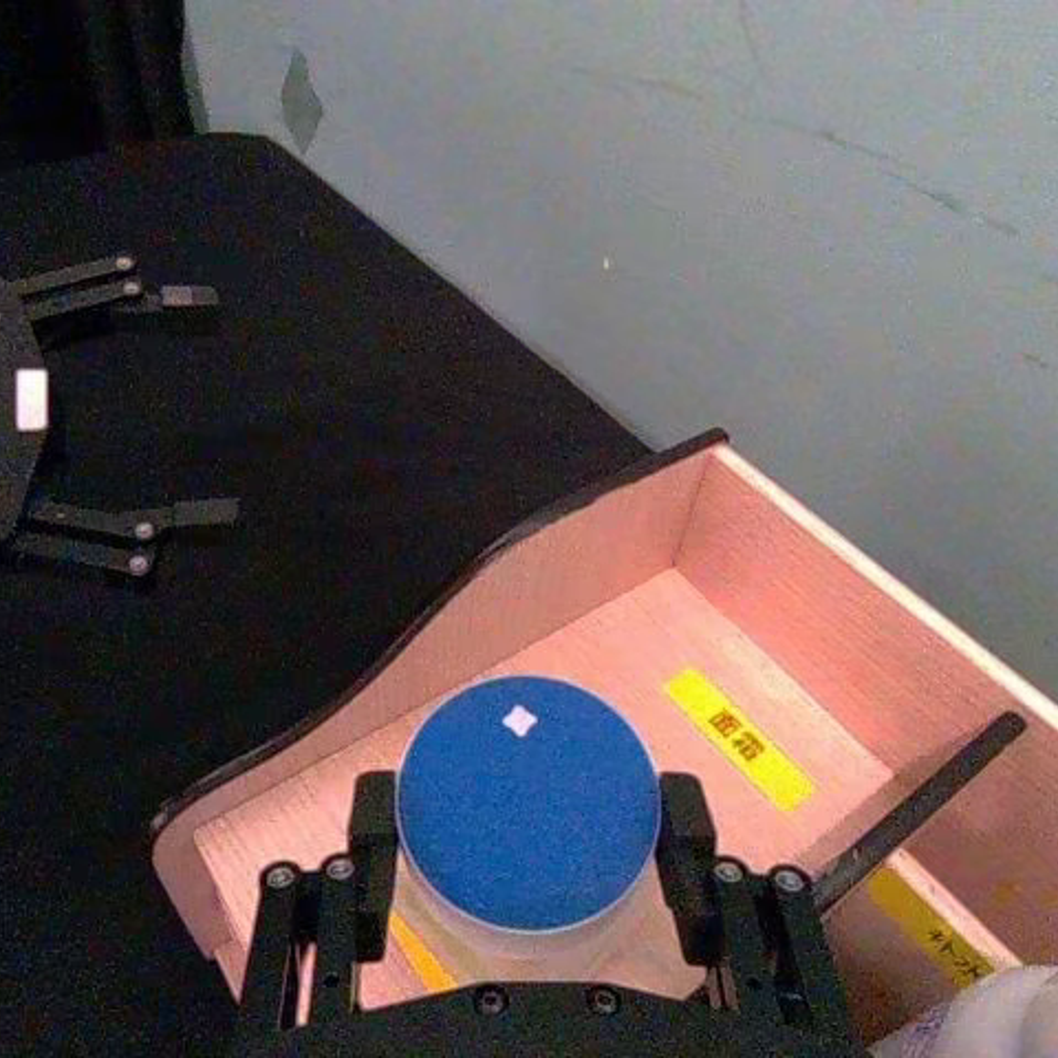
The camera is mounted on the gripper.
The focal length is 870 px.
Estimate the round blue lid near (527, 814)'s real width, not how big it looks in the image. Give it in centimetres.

About 4.6 cm.

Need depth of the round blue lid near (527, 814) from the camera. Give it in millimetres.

Maybe 153 mm.

